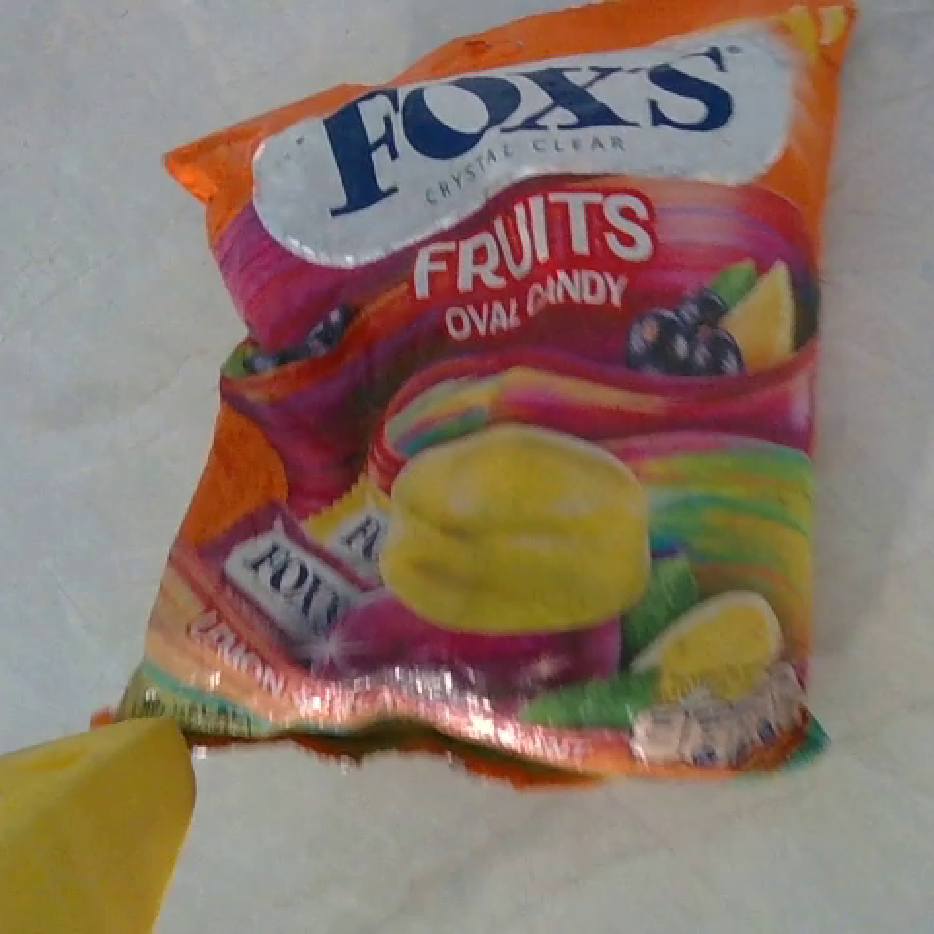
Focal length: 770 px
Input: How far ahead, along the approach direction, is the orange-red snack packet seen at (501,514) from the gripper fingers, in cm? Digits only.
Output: 3.2
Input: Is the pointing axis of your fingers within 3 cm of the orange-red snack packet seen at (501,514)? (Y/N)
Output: Y
